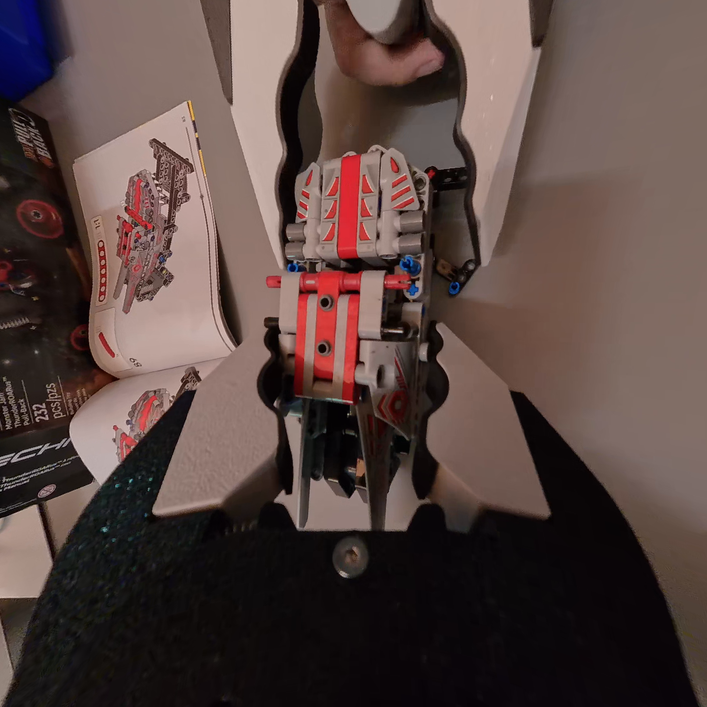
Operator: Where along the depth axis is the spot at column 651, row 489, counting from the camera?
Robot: 0.161 m
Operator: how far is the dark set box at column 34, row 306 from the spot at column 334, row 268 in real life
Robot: 0.242 m
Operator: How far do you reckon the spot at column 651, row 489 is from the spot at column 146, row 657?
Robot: 0.227 m
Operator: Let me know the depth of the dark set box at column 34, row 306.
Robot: 0.217 m
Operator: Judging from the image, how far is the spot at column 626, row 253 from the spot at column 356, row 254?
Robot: 0.149 m
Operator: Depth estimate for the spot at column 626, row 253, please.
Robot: 0.157 m
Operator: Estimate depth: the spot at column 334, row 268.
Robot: 0.127 m
